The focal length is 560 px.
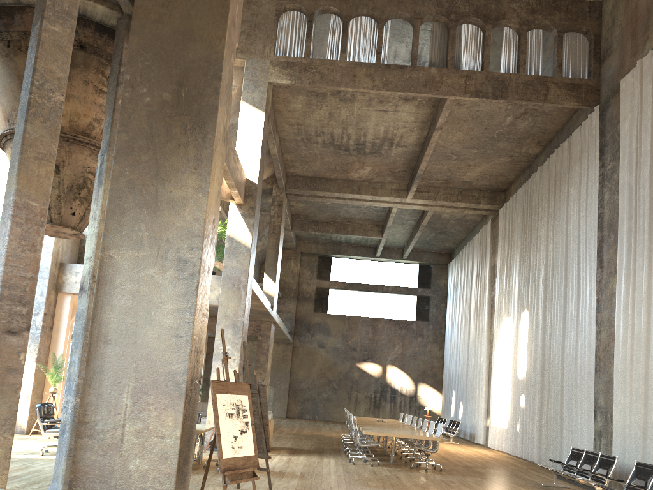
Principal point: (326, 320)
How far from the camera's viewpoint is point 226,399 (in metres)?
5.94

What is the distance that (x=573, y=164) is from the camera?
47.0ft

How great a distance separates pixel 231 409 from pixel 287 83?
1009 centimetres

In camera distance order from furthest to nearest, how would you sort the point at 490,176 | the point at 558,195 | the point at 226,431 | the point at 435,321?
the point at 435,321
the point at 490,176
the point at 558,195
the point at 226,431

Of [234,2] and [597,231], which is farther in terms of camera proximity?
[597,231]

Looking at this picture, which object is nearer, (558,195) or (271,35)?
(271,35)

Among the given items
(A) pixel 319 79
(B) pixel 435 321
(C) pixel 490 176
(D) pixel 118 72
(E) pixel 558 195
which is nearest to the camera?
(D) pixel 118 72

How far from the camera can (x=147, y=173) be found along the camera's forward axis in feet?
20.0

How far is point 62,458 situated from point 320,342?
75.2 feet

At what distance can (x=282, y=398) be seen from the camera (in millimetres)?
28885

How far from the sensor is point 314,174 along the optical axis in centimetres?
2057

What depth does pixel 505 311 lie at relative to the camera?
1902 centimetres

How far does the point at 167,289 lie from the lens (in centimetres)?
594

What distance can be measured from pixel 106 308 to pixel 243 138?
8557 millimetres

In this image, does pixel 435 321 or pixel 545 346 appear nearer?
pixel 545 346

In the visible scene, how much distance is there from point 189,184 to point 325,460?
793cm

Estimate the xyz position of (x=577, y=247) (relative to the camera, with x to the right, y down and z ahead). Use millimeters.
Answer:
(6071, -1764, 13559)

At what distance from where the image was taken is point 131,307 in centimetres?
591

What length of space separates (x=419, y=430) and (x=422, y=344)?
15.9m

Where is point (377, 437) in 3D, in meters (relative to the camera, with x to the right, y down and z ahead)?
(1.51, 3.43, 16.50)

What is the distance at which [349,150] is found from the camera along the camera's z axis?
18.3 m

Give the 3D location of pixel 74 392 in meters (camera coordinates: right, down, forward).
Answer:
(-3.10, 0.88, 6.89)

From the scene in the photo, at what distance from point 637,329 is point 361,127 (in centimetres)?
977
